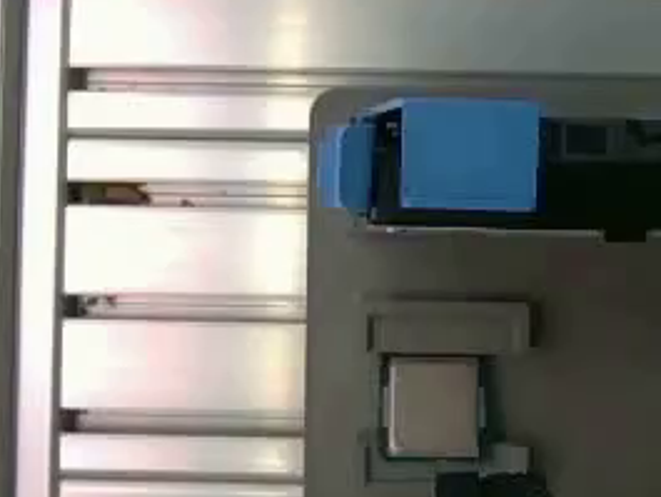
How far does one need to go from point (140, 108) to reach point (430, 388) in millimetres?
140

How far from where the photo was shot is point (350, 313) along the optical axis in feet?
1.12

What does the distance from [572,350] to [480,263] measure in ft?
0.14

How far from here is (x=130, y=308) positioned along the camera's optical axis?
0.36 metres

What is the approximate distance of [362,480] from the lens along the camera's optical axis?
337 millimetres

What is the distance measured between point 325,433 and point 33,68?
16.3cm

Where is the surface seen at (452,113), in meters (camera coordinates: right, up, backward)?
(0.023, 0.026, -0.186)

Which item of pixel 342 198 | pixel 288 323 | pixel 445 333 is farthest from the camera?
pixel 288 323

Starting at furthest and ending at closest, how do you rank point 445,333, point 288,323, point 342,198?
point 288,323, point 445,333, point 342,198

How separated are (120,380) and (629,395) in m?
0.18

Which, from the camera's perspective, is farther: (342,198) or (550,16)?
(550,16)

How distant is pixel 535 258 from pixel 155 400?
141 millimetres

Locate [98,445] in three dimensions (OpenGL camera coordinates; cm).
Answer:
(-8.0, -6.8, -36.4)

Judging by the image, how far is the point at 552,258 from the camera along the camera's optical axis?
33.4 cm

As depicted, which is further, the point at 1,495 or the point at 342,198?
the point at 1,495

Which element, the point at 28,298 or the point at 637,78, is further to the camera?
the point at 28,298

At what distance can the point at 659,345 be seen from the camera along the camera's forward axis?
0.33 metres

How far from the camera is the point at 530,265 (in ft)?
1.10

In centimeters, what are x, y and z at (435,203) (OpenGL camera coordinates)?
(2.0, 0.9, -18.6)

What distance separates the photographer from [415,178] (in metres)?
0.19

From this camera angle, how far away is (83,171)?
35.7 cm

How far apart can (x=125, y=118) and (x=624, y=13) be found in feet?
0.59

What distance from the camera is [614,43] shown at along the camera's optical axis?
0.34 metres
